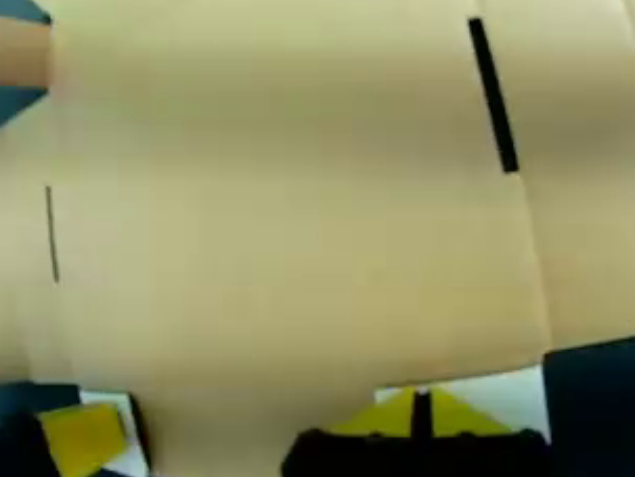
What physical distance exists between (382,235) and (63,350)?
0.161m

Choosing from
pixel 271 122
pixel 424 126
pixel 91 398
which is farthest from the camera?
pixel 91 398

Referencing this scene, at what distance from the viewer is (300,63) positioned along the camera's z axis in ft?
0.422

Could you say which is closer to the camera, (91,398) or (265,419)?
(265,419)

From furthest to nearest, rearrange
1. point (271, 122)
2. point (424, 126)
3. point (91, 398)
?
point (91, 398) > point (271, 122) > point (424, 126)

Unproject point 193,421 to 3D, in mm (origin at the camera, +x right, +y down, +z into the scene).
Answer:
(-45, 62, 139)

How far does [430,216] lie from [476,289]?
22 mm

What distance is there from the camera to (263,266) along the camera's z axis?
129mm

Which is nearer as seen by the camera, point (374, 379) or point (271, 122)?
point (374, 379)

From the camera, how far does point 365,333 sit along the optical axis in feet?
0.372

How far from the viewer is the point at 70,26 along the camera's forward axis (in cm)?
20.0

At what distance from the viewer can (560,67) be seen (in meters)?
0.094

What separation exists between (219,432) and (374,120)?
109 millimetres

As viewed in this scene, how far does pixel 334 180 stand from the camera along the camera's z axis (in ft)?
0.395

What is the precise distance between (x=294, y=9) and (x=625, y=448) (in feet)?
0.540

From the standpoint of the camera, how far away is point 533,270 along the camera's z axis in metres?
0.095

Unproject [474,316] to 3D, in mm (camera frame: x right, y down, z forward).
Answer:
(38, 20, 101)

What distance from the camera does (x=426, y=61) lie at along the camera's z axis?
0.111 metres

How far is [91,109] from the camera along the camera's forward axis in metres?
0.178

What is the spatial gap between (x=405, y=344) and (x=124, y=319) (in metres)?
0.109

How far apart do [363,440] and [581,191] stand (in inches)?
3.00

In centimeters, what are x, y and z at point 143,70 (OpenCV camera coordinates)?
(-7.5, -6.7, 16.3)
